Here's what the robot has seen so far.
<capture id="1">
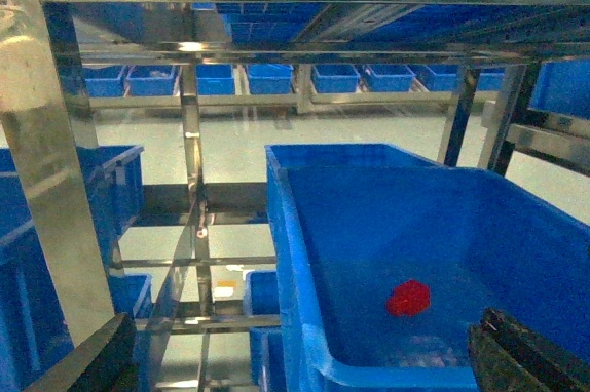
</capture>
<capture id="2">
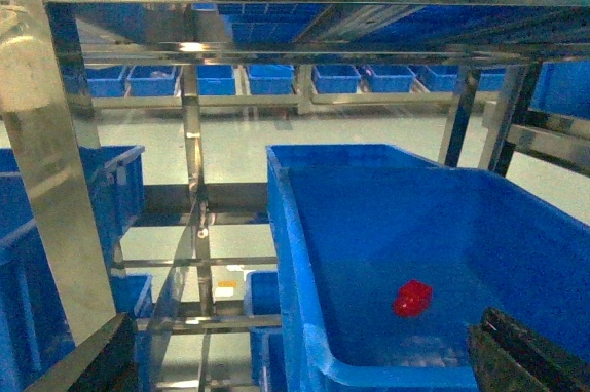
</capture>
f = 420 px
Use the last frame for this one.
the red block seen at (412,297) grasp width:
4.8 centimeters
